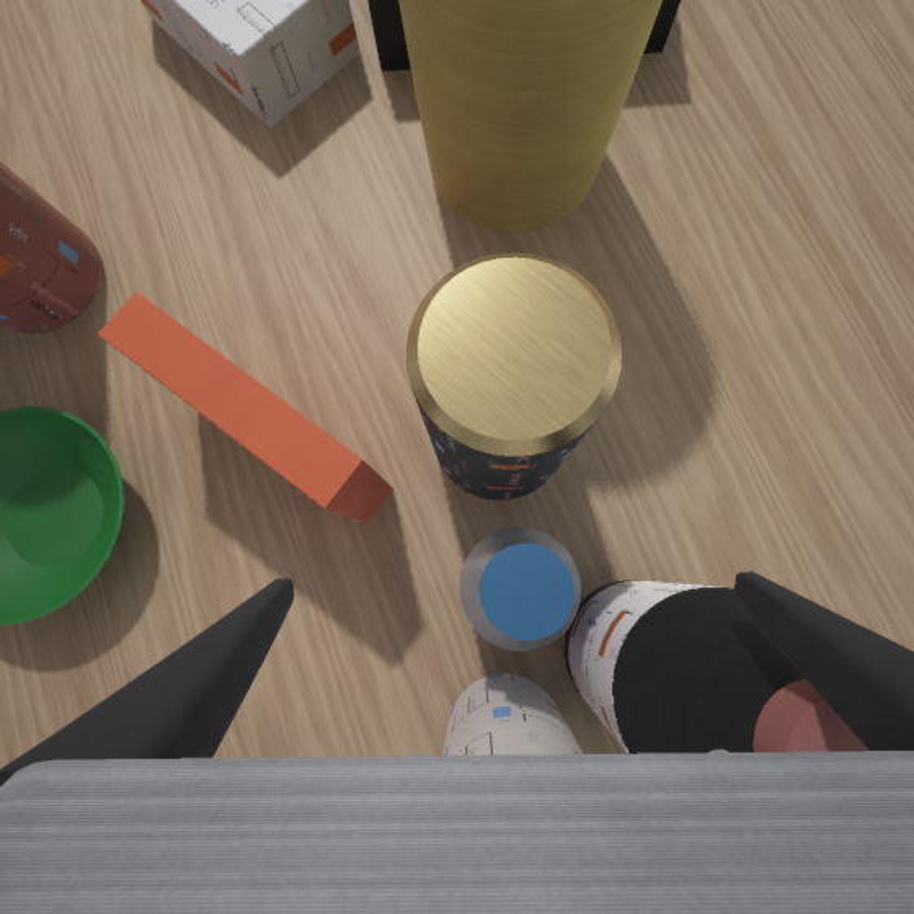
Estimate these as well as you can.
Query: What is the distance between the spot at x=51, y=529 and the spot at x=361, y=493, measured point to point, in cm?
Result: 17.0
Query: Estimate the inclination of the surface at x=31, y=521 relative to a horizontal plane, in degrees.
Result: 0
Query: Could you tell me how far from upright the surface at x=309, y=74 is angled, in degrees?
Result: 0
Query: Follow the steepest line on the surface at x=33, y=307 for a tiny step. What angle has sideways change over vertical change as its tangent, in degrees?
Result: 0
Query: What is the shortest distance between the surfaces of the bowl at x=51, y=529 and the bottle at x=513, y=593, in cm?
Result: 15.7
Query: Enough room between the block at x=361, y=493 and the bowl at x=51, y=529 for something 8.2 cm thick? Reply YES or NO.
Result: NO
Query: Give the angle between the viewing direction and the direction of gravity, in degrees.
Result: 11
